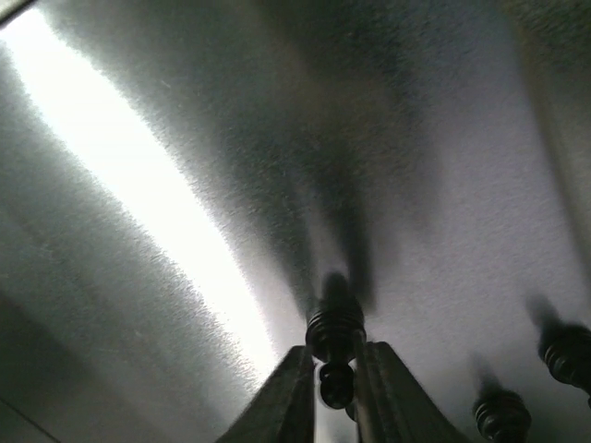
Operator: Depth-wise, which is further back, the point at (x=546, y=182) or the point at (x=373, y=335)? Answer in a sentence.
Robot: The farther one is the point at (x=373, y=335).
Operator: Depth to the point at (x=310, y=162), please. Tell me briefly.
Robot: Around 0.086 m.
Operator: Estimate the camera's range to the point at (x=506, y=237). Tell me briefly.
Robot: Looks like 0.091 m.
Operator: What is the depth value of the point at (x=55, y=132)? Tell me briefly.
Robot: Roughly 0.087 m from the viewpoint.
